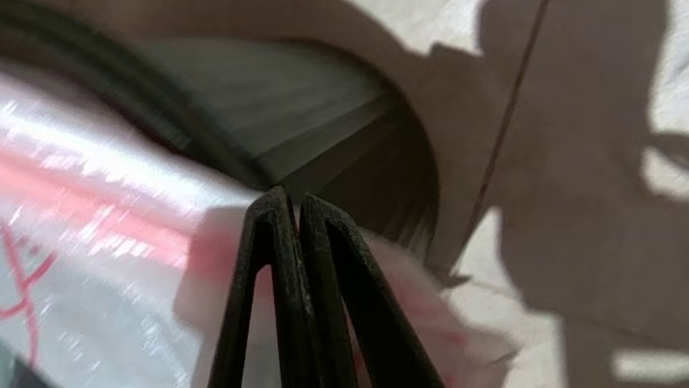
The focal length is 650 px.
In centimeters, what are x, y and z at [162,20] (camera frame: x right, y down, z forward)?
(-11.8, -11.2, 41.3)

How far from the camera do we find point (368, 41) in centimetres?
39.0

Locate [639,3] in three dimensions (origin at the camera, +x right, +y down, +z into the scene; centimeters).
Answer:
(14.3, -9.3, 35.0)

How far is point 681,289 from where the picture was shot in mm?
382

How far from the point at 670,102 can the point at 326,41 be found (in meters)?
0.183

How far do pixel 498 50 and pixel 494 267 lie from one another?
0.419ft

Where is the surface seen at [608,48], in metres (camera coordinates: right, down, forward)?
(0.132, -0.073, 0.359)

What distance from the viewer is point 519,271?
405 millimetres

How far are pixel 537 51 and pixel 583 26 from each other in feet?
0.078

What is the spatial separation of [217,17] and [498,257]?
8.94 inches

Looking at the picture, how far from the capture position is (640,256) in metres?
0.383

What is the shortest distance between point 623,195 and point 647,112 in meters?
0.046

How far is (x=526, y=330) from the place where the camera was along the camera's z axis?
414mm

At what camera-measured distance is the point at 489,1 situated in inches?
14.53

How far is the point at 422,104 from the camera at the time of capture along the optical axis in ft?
1.288

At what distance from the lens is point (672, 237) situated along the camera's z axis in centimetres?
37.6

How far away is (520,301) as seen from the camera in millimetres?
410
